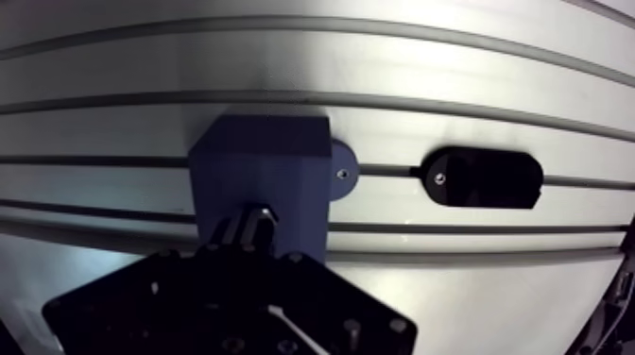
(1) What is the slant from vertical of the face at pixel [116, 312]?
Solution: 33 degrees
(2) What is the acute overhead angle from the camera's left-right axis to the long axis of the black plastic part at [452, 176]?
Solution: 2 degrees
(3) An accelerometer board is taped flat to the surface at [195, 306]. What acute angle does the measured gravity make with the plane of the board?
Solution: 4 degrees
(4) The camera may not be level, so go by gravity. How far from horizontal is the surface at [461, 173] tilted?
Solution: 21 degrees
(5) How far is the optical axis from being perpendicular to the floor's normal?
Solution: 64 degrees
